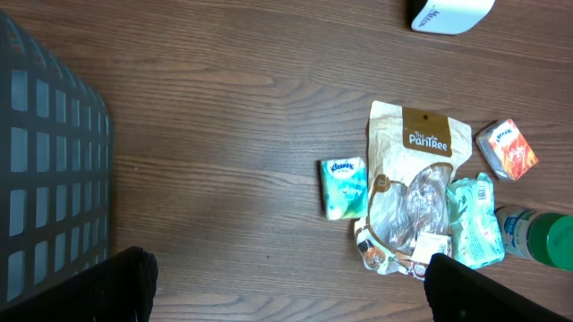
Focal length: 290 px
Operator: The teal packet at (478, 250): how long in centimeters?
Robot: about 11.9 cm
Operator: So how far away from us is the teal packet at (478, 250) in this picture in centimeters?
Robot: about 38.7 cm
